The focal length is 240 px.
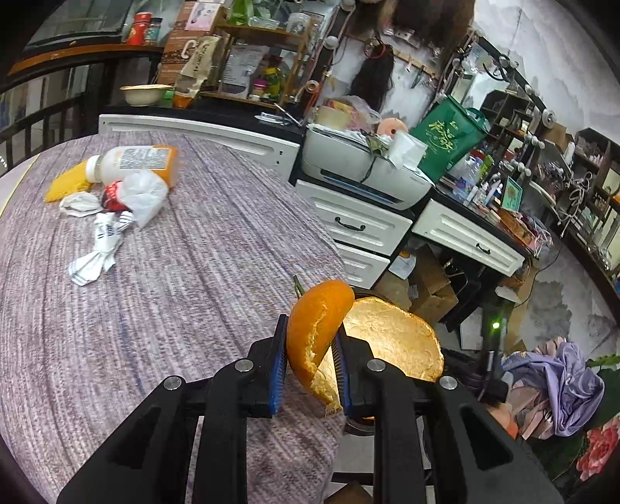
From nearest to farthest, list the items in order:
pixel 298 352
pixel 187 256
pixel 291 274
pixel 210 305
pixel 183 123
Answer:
pixel 298 352
pixel 210 305
pixel 187 256
pixel 291 274
pixel 183 123

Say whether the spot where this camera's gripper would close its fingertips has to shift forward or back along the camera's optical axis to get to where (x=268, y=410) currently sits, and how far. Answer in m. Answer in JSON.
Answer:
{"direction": "back", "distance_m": 0.069}

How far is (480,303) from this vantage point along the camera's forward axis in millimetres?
1152

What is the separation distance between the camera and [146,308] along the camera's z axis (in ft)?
0.505

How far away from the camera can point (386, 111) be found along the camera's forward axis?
0.877 metres

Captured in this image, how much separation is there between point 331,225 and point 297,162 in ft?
0.790

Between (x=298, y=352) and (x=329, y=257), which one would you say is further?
(x=329, y=257)

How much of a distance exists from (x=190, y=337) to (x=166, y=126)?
71.2 centimetres

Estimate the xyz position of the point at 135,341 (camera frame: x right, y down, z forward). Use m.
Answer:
(-0.128, 0.059, 0.131)

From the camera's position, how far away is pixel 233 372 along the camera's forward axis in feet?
0.232

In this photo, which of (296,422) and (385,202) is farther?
(385,202)

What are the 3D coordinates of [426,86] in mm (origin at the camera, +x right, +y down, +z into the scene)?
(529, -794, 773)

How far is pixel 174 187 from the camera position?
287mm

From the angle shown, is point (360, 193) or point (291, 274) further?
point (360, 193)

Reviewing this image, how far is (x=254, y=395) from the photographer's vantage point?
0.065 metres

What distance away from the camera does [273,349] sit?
8.5cm

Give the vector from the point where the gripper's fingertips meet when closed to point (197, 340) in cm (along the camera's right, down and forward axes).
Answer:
(-8.3, 2.4, 2.4)

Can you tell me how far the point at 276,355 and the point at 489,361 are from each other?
0.252 metres

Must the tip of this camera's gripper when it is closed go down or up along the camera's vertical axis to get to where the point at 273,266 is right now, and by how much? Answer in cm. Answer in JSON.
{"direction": "up", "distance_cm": 2.8}

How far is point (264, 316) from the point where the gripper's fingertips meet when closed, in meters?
0.074

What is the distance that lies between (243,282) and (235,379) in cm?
15.0

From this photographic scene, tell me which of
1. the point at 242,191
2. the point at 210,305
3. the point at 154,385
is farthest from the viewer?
the point at 242,191

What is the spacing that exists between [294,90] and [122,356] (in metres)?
1.000

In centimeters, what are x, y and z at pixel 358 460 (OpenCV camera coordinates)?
(17.4, 72.8, 62.7)

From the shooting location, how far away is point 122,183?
0.634 feet

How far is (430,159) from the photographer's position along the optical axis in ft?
2.361

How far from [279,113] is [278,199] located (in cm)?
53.1
